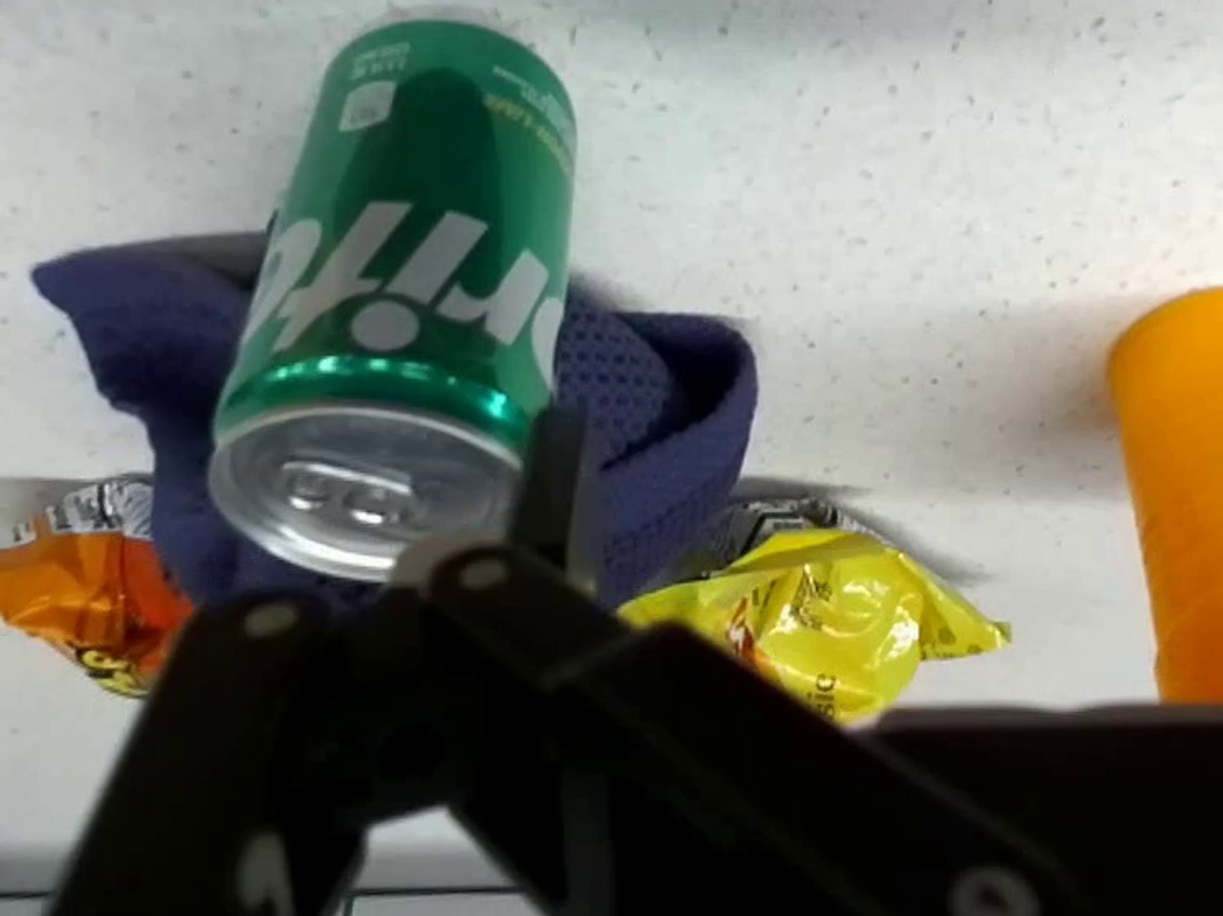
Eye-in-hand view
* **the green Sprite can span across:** 5 cm
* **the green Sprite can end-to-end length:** 11 cm
